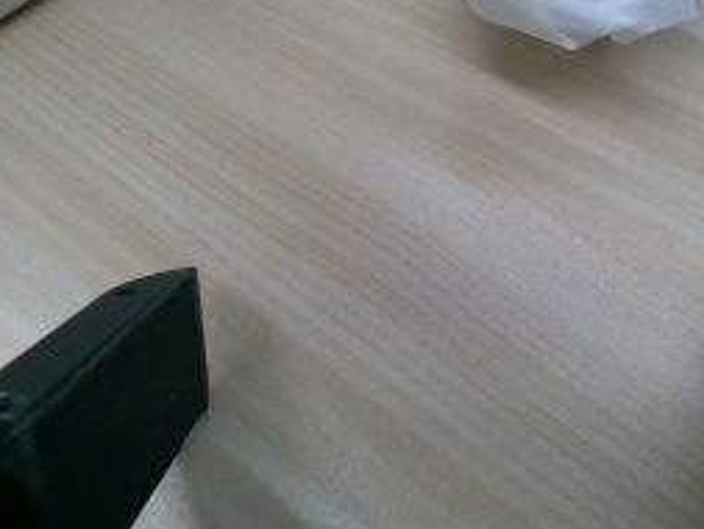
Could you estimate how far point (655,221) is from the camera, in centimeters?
10.7
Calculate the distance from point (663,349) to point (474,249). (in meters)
0.036
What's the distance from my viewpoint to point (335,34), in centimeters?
13.5
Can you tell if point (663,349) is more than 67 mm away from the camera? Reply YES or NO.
YES
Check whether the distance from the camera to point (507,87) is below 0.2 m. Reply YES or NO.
YES
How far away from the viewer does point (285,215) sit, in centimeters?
11.6
